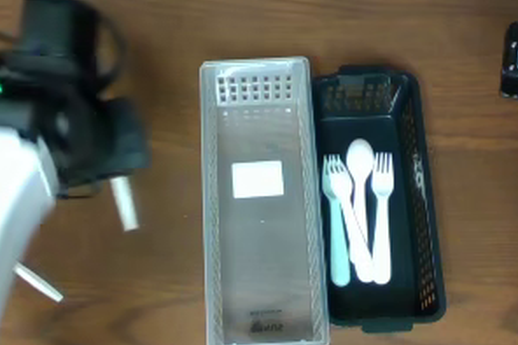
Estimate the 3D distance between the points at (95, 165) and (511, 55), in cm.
38.6
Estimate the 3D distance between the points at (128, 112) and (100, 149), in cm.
5.6
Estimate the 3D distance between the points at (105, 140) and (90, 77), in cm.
6.9
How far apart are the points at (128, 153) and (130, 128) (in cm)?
2.2
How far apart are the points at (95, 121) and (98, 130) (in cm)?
0.8
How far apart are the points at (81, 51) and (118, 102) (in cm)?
10.0
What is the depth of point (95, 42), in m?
0.626
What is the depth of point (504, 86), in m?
0.729
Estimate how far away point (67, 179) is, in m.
0.711
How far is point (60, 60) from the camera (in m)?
0.589
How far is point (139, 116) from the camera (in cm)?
70.9
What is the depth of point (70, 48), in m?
0.601
